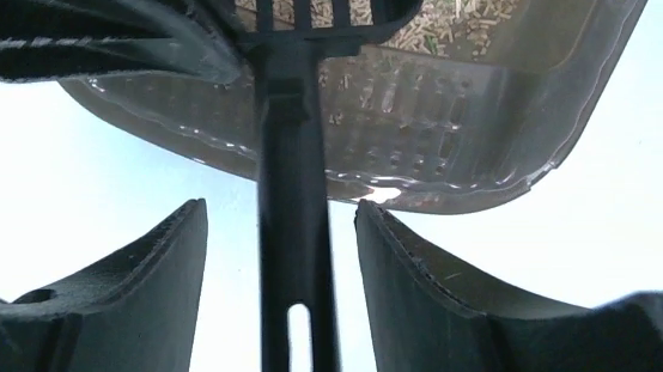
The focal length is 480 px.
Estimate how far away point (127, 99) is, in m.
0.203
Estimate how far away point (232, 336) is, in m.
0.302
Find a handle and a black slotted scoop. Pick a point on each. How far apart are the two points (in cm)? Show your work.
Handle: at (294, 238), depth ~ 13.6 cm
Black slotted scoop: at (284, 56), depth ~ 15.4 cm
Difference across the image ~ 5.6 cm
Depth difference = 15.4 - 13.6 = 1.8 cm
Total distance = sqrt(difference across the image**2 + depth difference**2) = sqrt(5.6**2 + 1.8**2) = 5.9 cm
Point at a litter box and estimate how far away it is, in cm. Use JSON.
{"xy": [432, 134], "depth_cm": 20.2}
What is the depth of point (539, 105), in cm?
18.9
